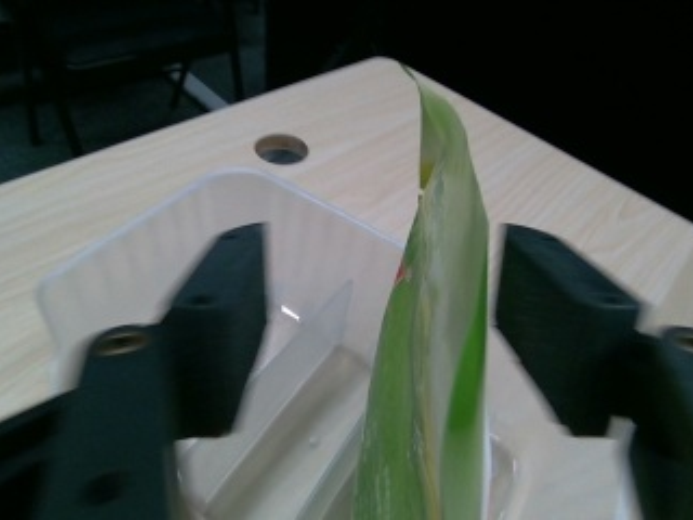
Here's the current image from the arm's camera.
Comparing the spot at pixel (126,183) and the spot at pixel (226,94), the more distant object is the spot at pixel (226,94).
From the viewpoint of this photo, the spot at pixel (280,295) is 0.312 m away.
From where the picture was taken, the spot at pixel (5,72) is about 1.572 m away.
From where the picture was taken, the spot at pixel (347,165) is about 0.434 m away.
